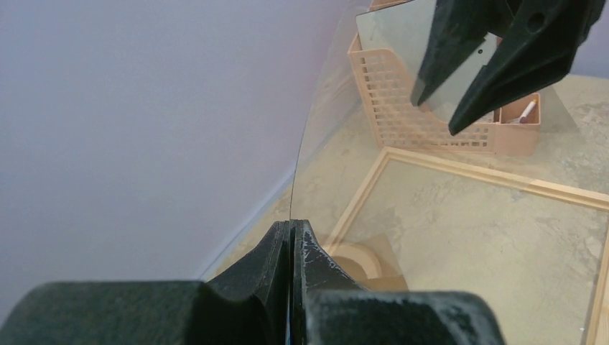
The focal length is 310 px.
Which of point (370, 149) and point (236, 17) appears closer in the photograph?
point (236, 17)

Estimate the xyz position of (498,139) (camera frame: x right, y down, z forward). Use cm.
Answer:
(37.7, -7.1, 61.1)

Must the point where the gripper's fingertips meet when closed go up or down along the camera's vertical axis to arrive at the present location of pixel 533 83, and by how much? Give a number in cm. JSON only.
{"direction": "up", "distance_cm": 8.6}

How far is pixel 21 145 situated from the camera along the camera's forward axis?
1.446 ft

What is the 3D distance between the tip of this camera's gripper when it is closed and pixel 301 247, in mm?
42

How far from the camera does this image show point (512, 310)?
18.59 inches

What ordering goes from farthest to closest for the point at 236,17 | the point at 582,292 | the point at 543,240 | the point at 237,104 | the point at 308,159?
the point at 308,159 > the point at 237,104 > the point at 236,17 > the point at 543,240 > the point at 582,292

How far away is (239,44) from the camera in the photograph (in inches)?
24.20

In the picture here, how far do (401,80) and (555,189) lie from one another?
1.118ft

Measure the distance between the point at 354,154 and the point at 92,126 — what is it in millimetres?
551

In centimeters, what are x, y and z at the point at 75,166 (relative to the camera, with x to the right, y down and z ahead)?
(-37.9, -1.5, 49.4)

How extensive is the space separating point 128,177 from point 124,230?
4.24 inches

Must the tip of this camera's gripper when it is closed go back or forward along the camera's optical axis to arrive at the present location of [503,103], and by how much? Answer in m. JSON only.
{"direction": "forward", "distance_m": 0.062}

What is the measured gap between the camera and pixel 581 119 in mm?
619

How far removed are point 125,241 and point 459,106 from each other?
2.047ft

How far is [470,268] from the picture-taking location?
20.88 inches

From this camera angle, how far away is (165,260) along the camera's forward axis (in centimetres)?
66.7

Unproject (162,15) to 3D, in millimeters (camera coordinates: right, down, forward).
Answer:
(-241, -263, 503)

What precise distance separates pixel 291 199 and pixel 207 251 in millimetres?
237

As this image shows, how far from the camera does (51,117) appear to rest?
17.79 inches

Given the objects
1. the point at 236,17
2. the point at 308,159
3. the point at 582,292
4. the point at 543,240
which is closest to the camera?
the point at 582,292

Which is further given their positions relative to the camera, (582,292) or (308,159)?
(308,159)

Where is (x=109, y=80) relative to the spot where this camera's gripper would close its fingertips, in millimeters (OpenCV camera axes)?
(-309, -176, 337)

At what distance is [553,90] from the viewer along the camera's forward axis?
68.5 cm

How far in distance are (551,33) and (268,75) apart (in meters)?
0.576

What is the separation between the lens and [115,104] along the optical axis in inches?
19.79
